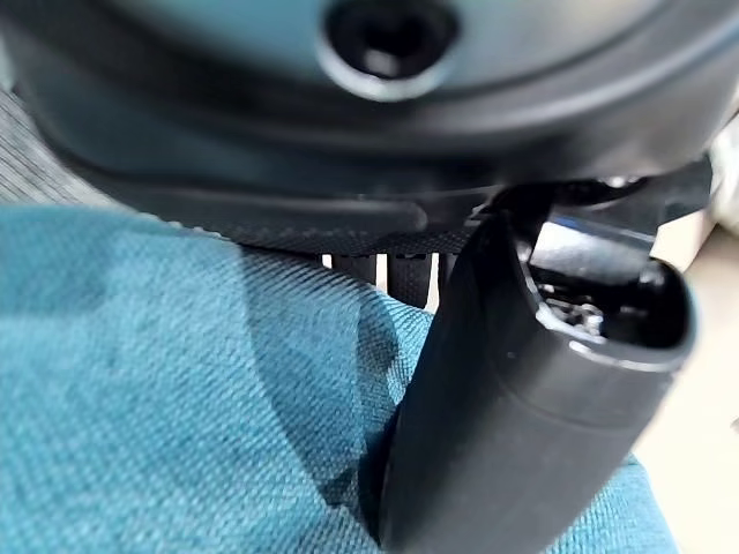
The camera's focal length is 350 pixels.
The point at (575, 356) lies at roughly 51 mm from the camera.
Of the point at (225, 239) and the point at (470, 66), the one farther from the camera is the point at (225, 239).
From the viewpoint of this photo, the point at (443, 208) is 61 mm away.
The distance separating the point at (45, 397) and the point at (470, 66) is roughly 86 mm.
